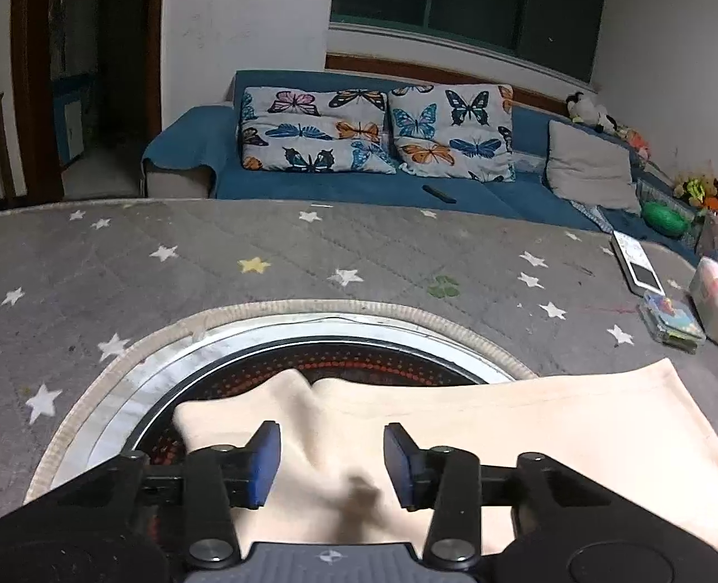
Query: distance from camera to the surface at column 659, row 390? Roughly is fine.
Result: Approximately 241 mm.
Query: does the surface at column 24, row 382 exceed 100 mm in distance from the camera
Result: Yes.
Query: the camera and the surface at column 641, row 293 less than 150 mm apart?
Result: No.
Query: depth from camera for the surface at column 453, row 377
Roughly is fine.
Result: Approximately 253 mm.
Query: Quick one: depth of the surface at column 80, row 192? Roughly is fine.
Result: Approximately 2094 mm.
